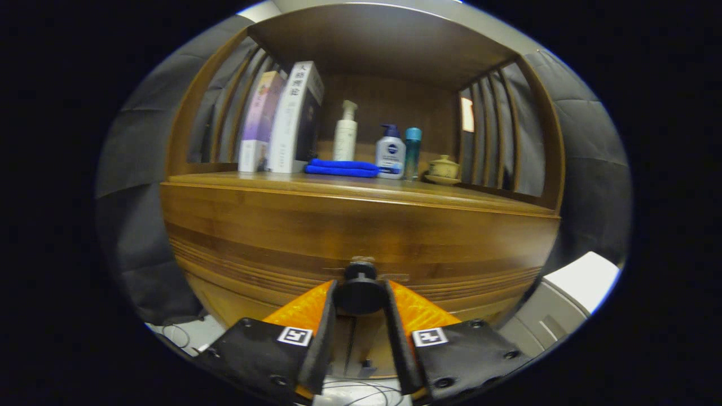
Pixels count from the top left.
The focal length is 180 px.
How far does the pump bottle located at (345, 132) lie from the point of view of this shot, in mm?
357
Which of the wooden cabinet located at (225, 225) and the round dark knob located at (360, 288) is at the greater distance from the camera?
wooden cabinet
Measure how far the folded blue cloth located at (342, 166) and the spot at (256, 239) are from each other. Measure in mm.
221
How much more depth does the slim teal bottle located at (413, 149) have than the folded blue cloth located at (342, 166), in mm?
59
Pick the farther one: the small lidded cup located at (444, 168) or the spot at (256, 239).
small lidded cup located at (444, 168)
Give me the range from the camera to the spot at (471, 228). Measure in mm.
146
